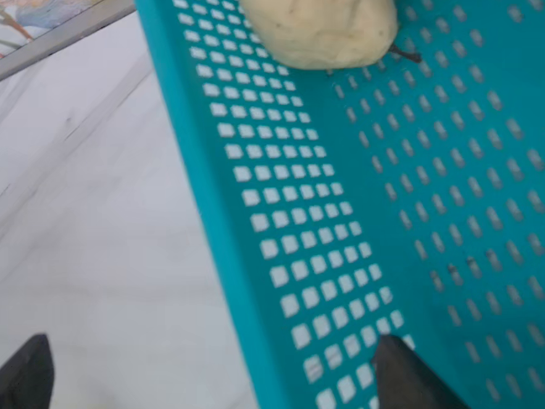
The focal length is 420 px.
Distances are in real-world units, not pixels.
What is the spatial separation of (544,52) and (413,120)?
0.202 ft

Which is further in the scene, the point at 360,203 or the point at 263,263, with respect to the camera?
the point at 360,203

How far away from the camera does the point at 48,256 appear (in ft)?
1.25

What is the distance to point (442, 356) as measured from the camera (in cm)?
22.2

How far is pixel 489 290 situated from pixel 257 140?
12.4 cm

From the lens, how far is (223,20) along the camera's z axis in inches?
8.67

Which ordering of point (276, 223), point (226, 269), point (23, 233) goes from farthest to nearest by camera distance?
point (23, 233) → point (276, 223) → point (226, 269)

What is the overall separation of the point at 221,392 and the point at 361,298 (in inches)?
5.27

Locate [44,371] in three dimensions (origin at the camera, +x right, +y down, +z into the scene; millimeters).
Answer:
(-51, 34, 92)

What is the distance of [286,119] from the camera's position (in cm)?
22.2

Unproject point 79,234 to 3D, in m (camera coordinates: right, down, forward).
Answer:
(-0.174, 0.024, 0.361)

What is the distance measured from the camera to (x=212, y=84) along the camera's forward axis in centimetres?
19.1

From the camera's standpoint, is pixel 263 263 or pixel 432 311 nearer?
pixel 263 263

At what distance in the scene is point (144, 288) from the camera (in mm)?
322

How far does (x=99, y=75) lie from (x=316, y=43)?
0.789 feet

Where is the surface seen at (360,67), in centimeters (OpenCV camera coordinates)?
(4.9, -7.5, 23.9)

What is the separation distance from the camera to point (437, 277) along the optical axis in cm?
22.5

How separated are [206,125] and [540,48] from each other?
0.521 ft

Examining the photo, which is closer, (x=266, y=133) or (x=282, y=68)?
(x=266, y=133)

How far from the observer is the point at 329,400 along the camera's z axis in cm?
16.4

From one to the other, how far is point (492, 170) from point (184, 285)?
0.662 feet

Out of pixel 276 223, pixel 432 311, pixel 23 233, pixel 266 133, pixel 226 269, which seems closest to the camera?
pixel 226 269

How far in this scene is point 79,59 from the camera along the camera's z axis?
14.65 inches
